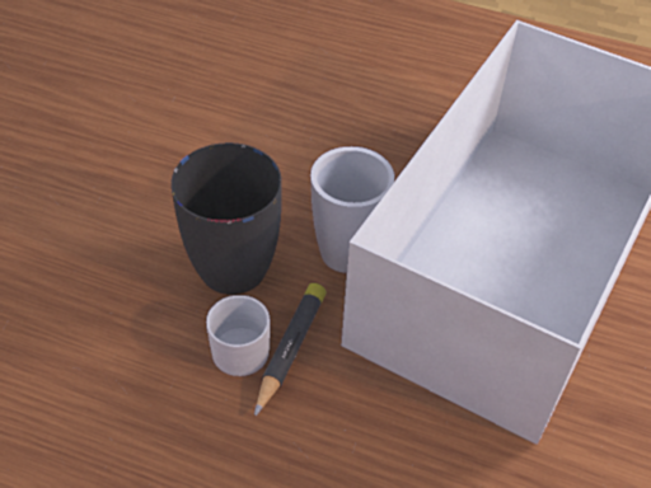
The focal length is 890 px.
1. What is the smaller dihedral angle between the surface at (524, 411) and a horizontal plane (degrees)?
90°
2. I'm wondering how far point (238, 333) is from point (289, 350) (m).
0.056 meters
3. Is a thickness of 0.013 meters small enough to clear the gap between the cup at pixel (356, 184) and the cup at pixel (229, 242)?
yep
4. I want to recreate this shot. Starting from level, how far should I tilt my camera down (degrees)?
50°
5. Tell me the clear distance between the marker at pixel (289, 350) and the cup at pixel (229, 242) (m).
0.041 meters
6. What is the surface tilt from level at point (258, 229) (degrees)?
89°
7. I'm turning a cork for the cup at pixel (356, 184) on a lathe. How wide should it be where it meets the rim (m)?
0.066 meters
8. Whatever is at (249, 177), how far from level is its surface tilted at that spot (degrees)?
88°
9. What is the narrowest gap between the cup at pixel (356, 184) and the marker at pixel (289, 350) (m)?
0.031 meters
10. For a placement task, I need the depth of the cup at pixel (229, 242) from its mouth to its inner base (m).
0.118 meters
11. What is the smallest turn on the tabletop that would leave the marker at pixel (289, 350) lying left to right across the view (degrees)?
69°
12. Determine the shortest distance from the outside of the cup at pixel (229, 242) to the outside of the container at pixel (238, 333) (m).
0.026 meters
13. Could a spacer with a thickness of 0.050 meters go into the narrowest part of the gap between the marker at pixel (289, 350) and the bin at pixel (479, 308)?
nope
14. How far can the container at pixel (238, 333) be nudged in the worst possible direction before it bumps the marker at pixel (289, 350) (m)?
0.006 meters
